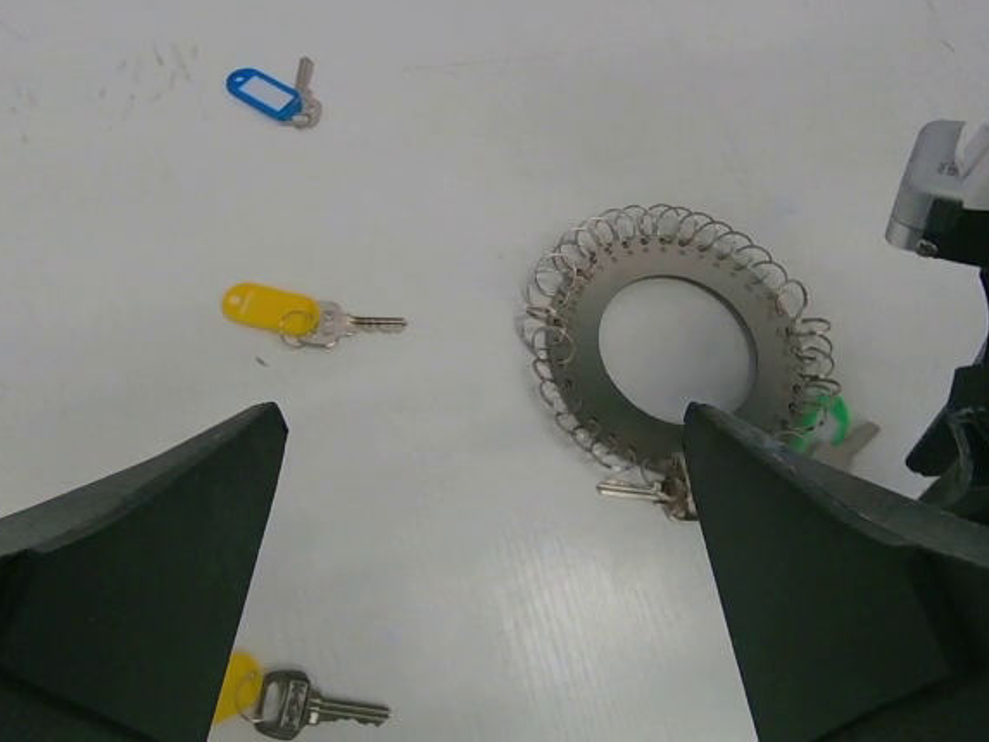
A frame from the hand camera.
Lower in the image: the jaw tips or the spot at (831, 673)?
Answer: The spot at (831, 673).
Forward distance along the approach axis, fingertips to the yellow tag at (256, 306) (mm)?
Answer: 141 millimeters.
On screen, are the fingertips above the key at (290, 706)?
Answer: Yes.
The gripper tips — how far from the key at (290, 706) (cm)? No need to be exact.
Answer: 19 centimeters.
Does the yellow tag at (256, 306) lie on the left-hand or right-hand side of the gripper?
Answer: Left.
